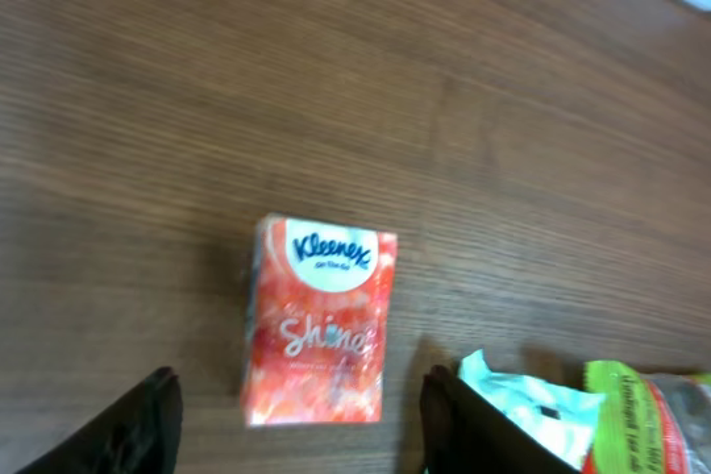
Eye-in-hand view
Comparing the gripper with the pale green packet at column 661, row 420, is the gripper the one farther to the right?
no
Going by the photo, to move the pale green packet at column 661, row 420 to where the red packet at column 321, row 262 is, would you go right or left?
left
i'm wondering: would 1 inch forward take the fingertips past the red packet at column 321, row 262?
no
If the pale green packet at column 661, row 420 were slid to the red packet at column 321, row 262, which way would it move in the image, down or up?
up
